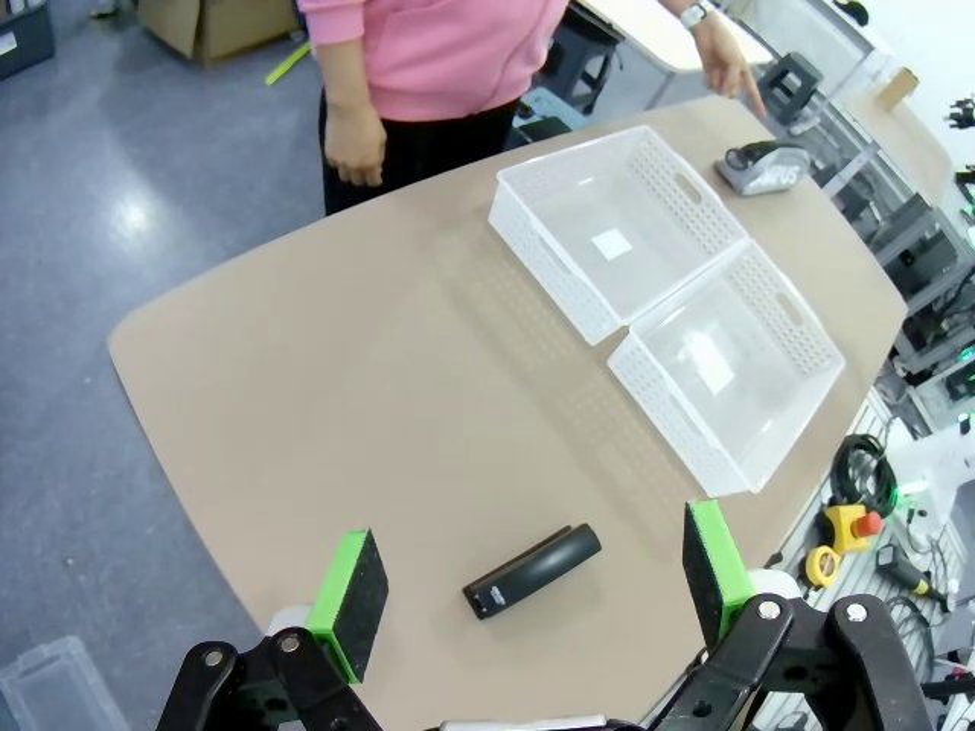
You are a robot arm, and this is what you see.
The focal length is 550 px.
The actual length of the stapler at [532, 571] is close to 0.122 m.
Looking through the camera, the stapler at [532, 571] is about 0.435 m away.
